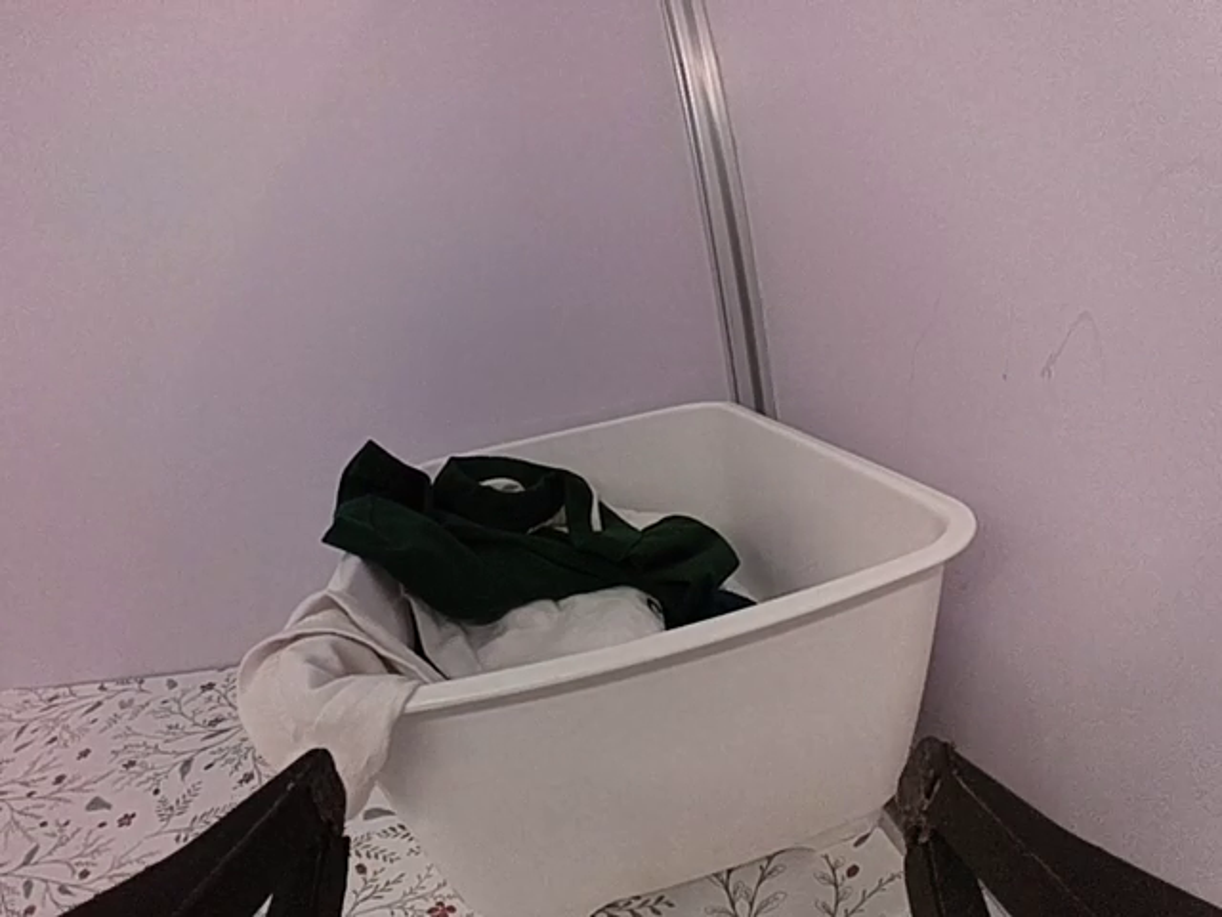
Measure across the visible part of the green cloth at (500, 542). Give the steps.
Actual span: about 23.4 cm
Opposite edges: (336, 510), (716, 586)
Span in the image = sqrt((716 - 336)^2 + (586 - 510)^2) = 388 px
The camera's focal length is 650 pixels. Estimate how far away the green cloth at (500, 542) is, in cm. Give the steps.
Distance from the camera = focal length * actual span / span in the image = 650 * 23.4 / 388 = 39.2 cm
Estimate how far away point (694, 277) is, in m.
0.539
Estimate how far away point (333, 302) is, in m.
0.499
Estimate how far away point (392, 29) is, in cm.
45.2
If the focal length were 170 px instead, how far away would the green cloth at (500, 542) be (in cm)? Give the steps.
Distance from the camera = focal length * actual span / span in the image = 170 * 23.4 / 388 = 10.3 cm
